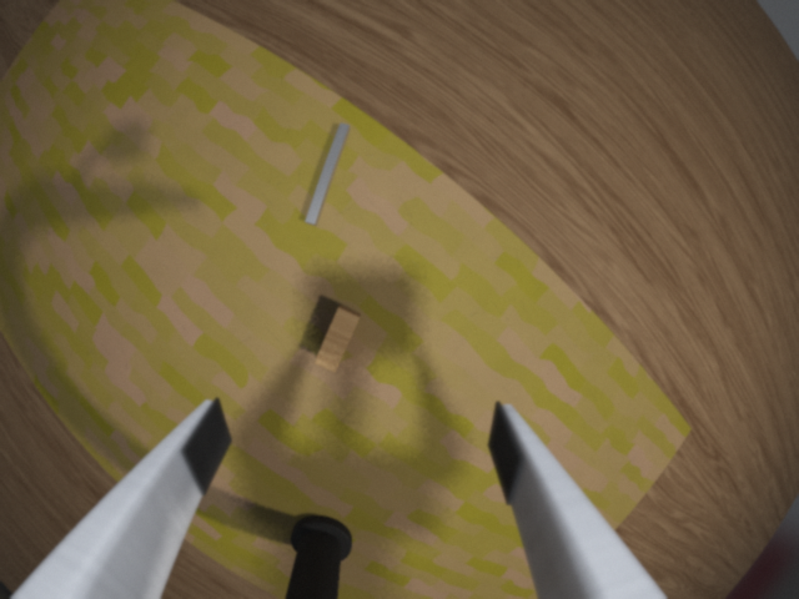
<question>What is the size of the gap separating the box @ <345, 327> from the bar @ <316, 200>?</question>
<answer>0.099 m</answer>
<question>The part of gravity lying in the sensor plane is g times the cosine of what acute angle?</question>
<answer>85°</answer>
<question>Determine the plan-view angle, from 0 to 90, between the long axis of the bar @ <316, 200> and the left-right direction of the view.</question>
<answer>73°</answer>
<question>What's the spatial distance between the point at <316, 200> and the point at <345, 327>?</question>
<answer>0.151 m</answer>
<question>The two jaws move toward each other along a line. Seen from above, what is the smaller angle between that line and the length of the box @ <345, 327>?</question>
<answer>65°</answer>
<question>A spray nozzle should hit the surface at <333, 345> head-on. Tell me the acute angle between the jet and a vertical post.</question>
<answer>0°</answer>
